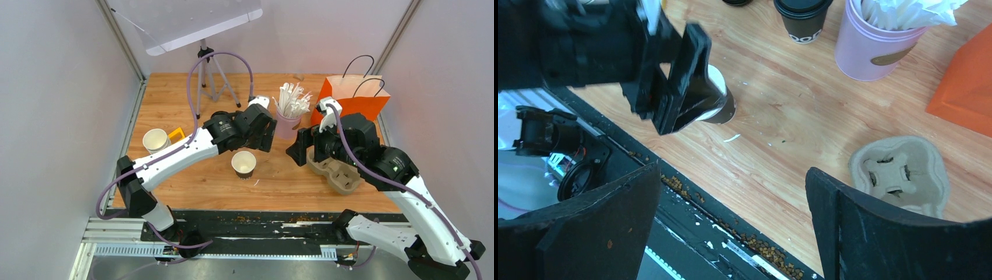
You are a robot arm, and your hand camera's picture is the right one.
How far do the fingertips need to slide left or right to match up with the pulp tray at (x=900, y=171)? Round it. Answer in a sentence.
For the fingers to line up with the pulp tray at (x=900, y=171), the hand should shift 23 cm right.
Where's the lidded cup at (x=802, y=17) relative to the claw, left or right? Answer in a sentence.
To line up with the lidded cup at (x=802, y=17), the gripper must shift right.
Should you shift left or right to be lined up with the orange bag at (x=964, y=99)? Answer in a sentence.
The lateral correction needed for the orange bag at (x=964, y=99) is to the right.
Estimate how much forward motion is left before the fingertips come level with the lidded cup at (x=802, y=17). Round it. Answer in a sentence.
Projected onto the approach axis, the distance from the fingertips to the lidded cup at (x=802, y=17) comes to 28 cm.
